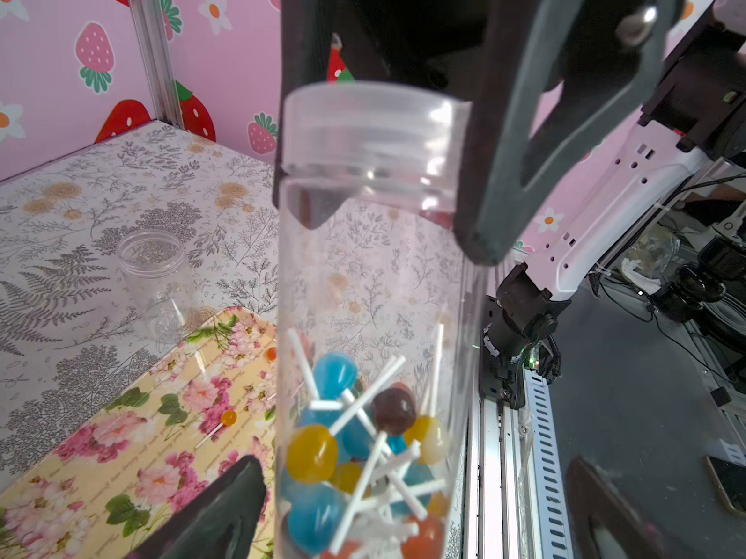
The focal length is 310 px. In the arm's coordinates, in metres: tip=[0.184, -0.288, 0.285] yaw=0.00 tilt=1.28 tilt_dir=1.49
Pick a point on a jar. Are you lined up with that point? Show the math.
Jar: pixel (381, 288)
Where the gripper would land if it went straight down: below the image
Error right in the image ≈ -0.022 m
Error up in the image ≈ 0.021 m
Image right, in the arm's axes = (cos(yaw), sin(yaw)) = (cos(0.00), sin(0.00)) = (1.000, 0.000)
Image up, in the arm's axes = (-sin(yaw), cos(yaw)) = (0.000, 1.000)
Move = error right × image right + error up × image up = -0.022 × (1.000, 0.000) + 0.021 × (0.000, 1.000) = (-0.022, 0.021) m
Goal = tip + move = (0.184, -0.288) + (-0.022, 0.021) = (0.162, -0.267) m
Distance to move = √((-0.022)² + 0.021²) = 0.030 m
Lined up (within 0.02 m)? 0.030 ≥ 0.02, so no
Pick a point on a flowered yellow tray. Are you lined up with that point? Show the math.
Flowered yellow tray: pixel (128, 470)
Where the gripper would land if it went straight down: below the image
Error right in the image ≈ -0.201 m
Error up in the image ≈ 0.062 m
Image right, in the arm's axes = (cos(yaw), sin(yaw)) = (cos(0.00), sin(0.00)) = (1.000, 0.000)
Image up, in the arm's axes = (-sin(yaw), cos(yaw)) = (0.000, 1.000)
Move = error right × image right + error up × image up = -0.201 × (1.000, 0.000) + 0.062 × (0.000, 1.000) = (-0.201, 0.062) m
Goal = tip + move = (0.184, -0.288) + (-0.201, 0.062) = (-0.017, -0.226) m
Distance to move = √((-0.201)² + 0.062²) = 0.210 m
Lined up (within 0.02 m)? 0.210 ≥ 0.02, so no
